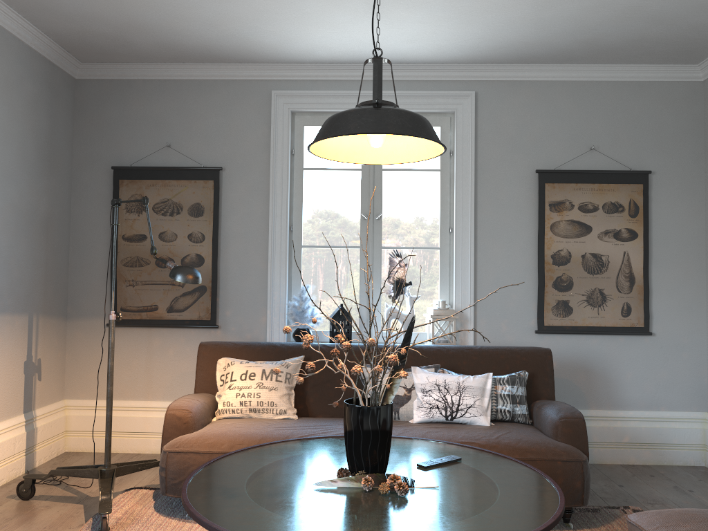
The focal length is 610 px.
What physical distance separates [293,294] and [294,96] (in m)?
1.40

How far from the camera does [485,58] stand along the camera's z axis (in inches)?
164

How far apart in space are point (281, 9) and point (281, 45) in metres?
0.53

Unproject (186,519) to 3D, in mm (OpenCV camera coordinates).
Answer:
(-825, 1270, 3016)

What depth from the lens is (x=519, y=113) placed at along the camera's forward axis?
433 centimetres

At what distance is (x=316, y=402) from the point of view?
3.62 metres

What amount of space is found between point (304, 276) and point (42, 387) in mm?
1878

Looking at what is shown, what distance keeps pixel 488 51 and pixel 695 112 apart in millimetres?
1559

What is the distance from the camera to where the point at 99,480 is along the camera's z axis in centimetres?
306

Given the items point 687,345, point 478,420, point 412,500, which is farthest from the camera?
point 687,345

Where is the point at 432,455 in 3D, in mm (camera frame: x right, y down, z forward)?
(321, 791, 2504)

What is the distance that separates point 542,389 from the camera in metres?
3.61

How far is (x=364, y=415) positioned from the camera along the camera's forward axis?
6.94ft

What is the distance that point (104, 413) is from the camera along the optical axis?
14.1ft

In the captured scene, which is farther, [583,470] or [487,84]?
[487,84]

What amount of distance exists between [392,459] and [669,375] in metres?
2.69

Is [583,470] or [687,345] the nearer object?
[583,470]

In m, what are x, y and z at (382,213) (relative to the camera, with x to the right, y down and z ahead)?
(0.20, -0.34, 4.37)

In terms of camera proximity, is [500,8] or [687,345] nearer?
[500,8]

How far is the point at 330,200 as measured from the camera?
4.38 metres

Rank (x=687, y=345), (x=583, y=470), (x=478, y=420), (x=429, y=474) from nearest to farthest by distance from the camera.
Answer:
1. (x=429, y=474)
2. (x=583, y=470)
3. (x=478, y=420)
4. (x=687, y=345)

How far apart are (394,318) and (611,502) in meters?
1.66

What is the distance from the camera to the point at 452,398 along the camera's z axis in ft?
10.9
